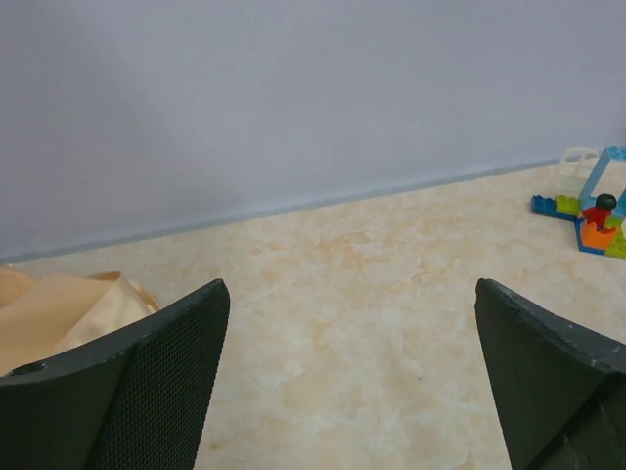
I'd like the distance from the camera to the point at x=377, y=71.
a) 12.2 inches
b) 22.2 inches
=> b
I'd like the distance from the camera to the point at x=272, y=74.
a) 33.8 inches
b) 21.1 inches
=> b
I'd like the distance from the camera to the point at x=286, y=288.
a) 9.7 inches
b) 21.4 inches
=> b
